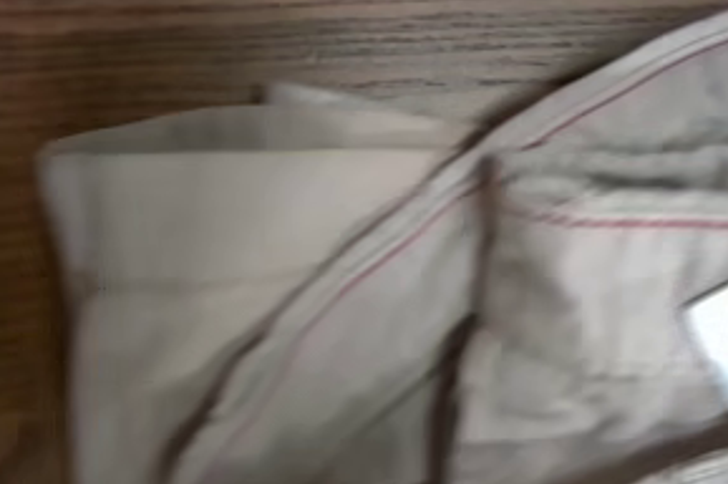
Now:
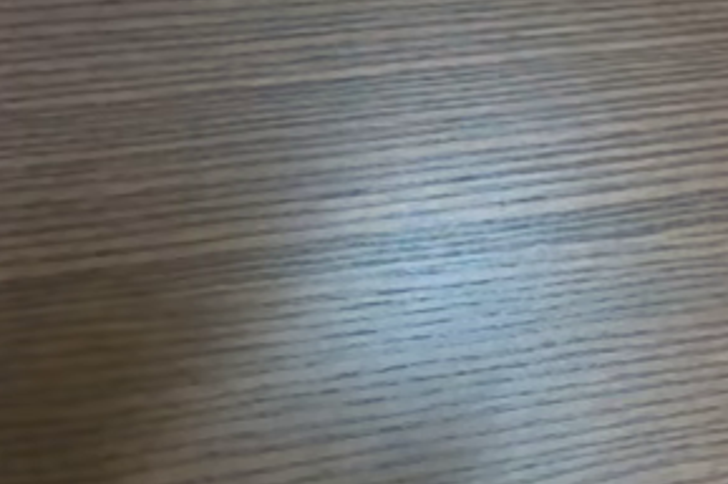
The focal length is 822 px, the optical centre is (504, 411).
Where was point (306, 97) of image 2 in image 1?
out of view
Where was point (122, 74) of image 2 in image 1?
out of view
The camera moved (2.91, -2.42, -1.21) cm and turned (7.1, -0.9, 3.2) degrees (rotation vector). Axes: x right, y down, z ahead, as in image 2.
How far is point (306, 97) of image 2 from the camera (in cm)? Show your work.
Same point in image 1: out of view, so can't triangulate
Depth by eye ≈ 22.3 cm
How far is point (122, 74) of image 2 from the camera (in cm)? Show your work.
Same point in image 1: out of view, so can't triangulate
Depth by eye ≈ 21.2 cm
